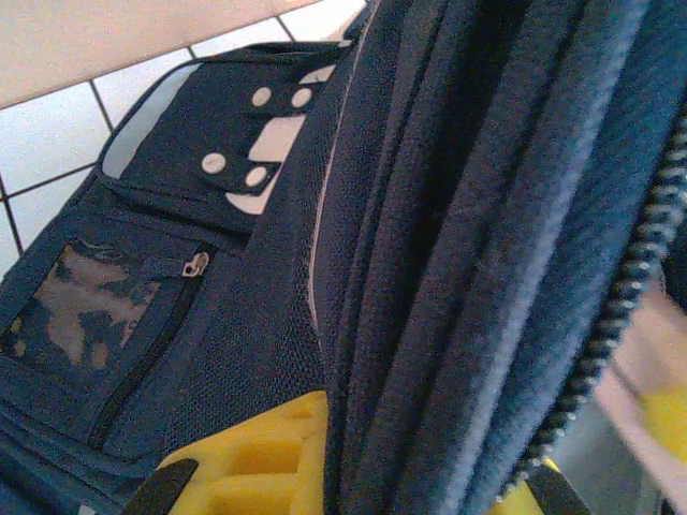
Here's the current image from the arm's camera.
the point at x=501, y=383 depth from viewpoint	51 millimeters
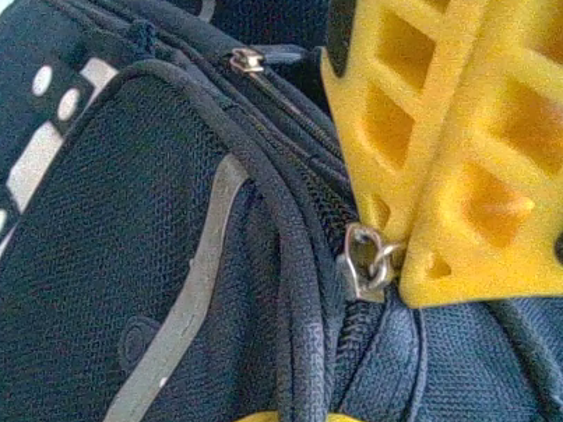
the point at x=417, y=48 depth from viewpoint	73 millimeters
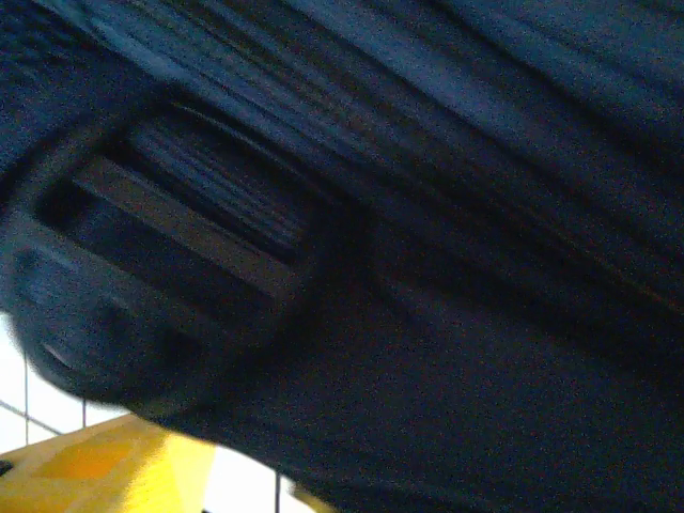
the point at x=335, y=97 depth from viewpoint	83 millimeters
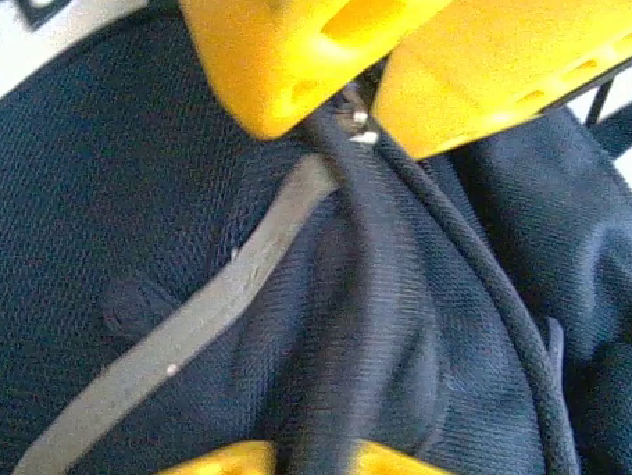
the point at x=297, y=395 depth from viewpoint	89 millimeters
